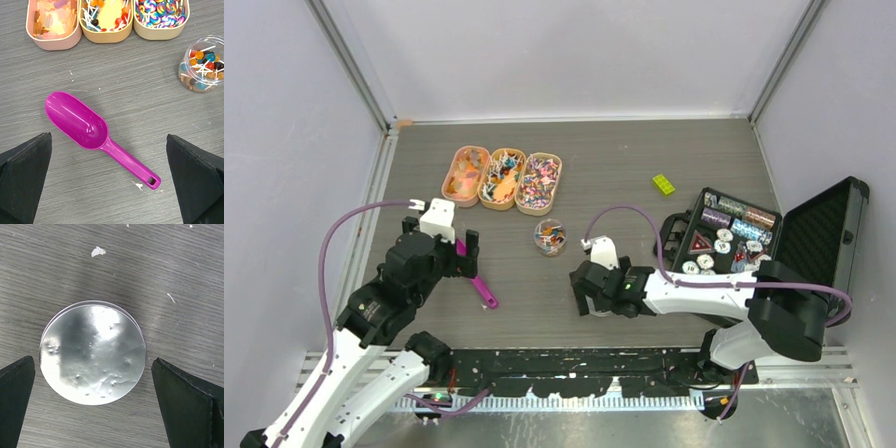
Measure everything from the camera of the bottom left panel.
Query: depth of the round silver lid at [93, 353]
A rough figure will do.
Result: Somewhere near 5 in.
